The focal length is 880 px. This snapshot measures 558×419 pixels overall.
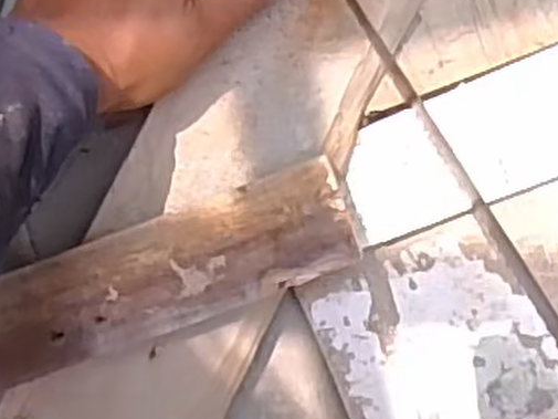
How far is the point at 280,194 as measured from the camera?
42.6 centimetres

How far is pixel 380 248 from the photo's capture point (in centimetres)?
49.4

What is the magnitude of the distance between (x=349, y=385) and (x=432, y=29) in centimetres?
20.2

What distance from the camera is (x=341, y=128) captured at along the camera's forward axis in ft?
1.51

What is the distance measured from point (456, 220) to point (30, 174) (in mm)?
245

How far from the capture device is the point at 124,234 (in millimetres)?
436

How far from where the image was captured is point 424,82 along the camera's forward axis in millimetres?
470

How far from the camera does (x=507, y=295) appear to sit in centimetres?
49.4

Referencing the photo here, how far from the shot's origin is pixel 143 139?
0.47 meters

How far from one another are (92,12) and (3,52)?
6.1 cm

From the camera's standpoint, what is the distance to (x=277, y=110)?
46.0 cm

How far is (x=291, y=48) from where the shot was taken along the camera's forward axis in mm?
457

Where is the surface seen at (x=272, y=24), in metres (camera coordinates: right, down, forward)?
(-0.003, -0.097, 0.457)

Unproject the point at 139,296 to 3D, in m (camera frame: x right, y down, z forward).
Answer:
(-0.068, 0.043, 0.437)

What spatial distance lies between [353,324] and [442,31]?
0.17 m

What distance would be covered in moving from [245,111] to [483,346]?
18.6cm

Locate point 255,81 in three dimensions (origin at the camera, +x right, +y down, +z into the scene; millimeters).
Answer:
(-12, -67, 460)

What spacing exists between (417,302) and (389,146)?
0.09 metres
